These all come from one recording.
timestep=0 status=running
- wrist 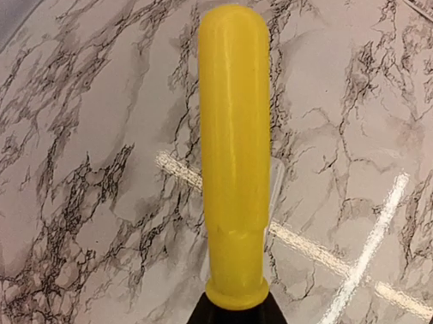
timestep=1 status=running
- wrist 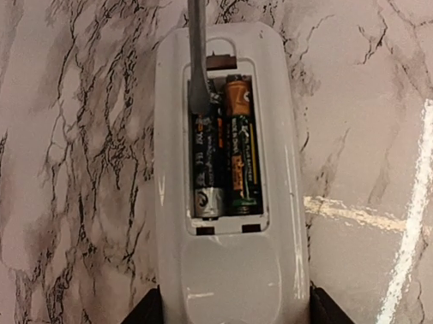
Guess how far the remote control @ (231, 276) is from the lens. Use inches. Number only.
3
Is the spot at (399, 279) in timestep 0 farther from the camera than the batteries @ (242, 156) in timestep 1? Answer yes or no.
yes
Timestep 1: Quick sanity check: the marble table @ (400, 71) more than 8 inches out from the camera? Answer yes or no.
no
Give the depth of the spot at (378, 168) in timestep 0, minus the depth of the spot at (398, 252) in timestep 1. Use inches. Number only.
7
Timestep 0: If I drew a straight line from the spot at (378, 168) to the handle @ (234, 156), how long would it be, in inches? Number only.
10
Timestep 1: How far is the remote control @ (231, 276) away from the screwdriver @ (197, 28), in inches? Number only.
3
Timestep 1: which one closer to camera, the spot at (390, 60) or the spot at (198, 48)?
spot at (198, 48)
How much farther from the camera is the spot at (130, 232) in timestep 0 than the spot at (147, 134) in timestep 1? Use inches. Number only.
6
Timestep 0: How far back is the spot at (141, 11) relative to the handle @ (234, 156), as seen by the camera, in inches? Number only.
11
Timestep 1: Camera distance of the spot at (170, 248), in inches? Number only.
3
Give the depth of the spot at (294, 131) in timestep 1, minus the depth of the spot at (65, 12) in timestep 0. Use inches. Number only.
-11
